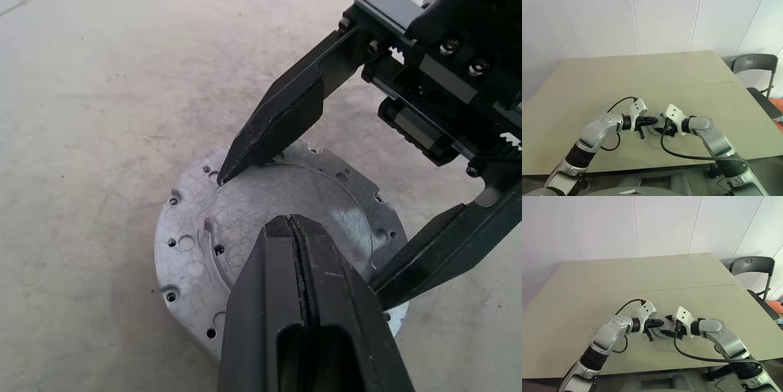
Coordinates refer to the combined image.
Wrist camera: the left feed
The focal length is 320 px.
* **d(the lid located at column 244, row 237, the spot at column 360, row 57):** 9 cm
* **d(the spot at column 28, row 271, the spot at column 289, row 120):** 13 cm
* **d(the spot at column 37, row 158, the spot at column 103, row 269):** 8 cm
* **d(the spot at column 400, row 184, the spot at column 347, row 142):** 4 cm
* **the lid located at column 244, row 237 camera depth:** 12 cm
